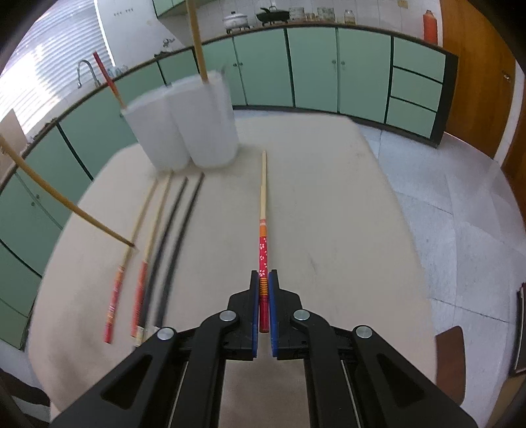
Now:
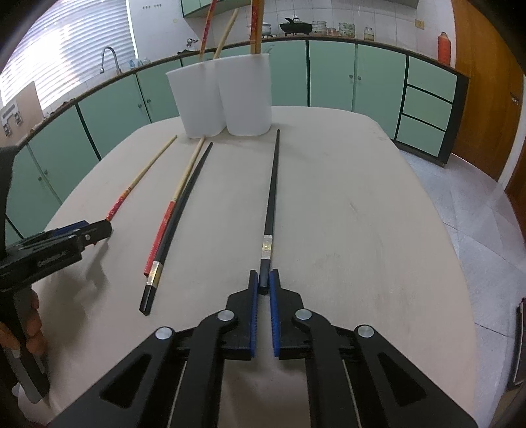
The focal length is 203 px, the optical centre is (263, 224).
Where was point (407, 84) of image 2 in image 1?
[393, 66]
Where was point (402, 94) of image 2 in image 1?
[389, 76]
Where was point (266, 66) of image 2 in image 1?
[221, 90]
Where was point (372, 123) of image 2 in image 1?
[352, 130]
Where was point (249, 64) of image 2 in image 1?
[200, 93]
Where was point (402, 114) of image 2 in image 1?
[390, 96]
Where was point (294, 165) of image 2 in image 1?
[258, 209]
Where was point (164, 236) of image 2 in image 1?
[142, 301]
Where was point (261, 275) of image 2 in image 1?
hidden
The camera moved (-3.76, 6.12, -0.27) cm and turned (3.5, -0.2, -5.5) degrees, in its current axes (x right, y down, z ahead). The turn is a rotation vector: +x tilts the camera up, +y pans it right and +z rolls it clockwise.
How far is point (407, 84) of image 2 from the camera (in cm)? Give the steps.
In image 1: (393, 66)
Lens distortion: too large to triangulate
Depth ≈ 84.3 cm
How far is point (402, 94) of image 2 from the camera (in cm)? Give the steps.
In image 1: (389, 76)
Lens distortion: too large to triangulate
Depth ≈ 91.6 cm
